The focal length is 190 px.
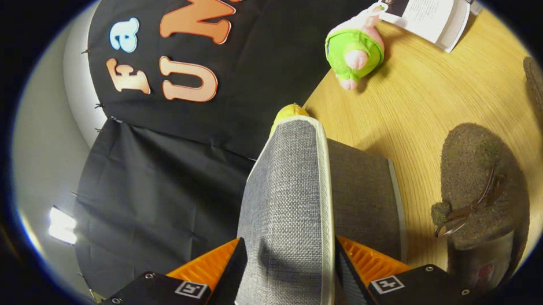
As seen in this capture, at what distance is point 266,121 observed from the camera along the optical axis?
942 millimetres

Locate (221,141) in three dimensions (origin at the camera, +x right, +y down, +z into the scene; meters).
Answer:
(-0.311, -0.077, 1.141)

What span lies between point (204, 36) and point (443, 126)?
753 mm

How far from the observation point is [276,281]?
99 millimetres

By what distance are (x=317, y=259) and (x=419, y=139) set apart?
0.22 meters

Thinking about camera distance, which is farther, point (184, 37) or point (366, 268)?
point (184, 37)

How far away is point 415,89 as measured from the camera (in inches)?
8.47

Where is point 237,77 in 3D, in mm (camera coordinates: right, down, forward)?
(-143, -354, 719)

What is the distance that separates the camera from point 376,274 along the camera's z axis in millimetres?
69

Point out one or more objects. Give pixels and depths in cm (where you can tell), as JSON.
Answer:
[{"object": "storage box", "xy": [365, 200], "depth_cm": 17.5}, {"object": "plush toy", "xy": [354, 51], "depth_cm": 25.3}, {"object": "brown shoe", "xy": [475, 188]}, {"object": "booklet", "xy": [426, 10]}]

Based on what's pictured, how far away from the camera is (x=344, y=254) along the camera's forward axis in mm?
99

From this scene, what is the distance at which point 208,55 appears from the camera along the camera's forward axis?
62.7 cm

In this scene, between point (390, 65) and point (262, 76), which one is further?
point (262, 76)

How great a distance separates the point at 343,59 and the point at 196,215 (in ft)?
3.25

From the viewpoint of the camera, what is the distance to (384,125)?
0.27 meters

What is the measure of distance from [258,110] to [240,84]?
0.18 metres

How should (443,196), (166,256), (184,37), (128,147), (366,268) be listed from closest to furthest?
1. (366,268)
2. (443,196)
3. (184,37)
4. (166,256)
5. (128,147)

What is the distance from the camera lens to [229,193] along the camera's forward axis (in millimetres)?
1009
